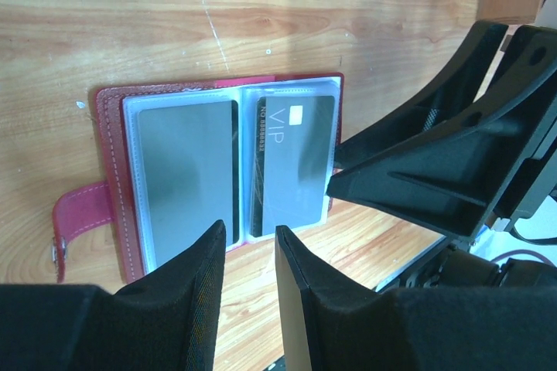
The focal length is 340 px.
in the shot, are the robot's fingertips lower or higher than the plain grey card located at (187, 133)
lower
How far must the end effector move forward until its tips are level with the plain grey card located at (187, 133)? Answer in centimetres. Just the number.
4.2
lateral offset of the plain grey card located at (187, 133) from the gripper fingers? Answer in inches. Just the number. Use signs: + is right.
-1.2
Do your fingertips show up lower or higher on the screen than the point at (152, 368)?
higher
